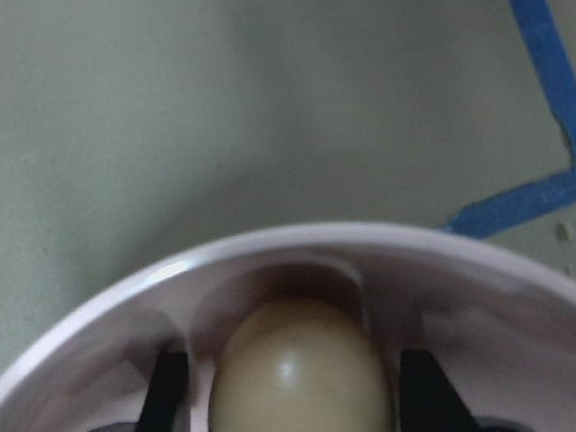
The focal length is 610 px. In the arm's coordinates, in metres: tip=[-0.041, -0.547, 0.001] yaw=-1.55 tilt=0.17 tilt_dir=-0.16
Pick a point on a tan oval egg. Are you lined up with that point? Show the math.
Tan oval egg: at (301, 414)
Going straight down, the gripper lands at: (292, 388)
Error right in the picture ≈ 0.000 m
Error up in the picture ≈ 0.002 m
Picture right, in the arm's axes = (cos(yaw), sin(yaw)) = (cos(-1.55), sin(-1.55)) = (0.021, -1.000)
Picture up, in the arm's axes = (-sin(yaw), cos(yaw)) = (1.000, 0.021)
Move = error right × picture right + error up × picture up = 0.000 × (0.021, -1.000) + 0.002 × (1.000, 0.021) = (0.002, 0.000) m
Goal = tip + move = (-0.041, -0.547) + (0.002, 0.000) = (-0.039, -0.547) m
Length of the move = √(0.002² + 0.000²) = 0.002 m
Lined up (within 0.02 m)? 0.002 < 0.02, so yes
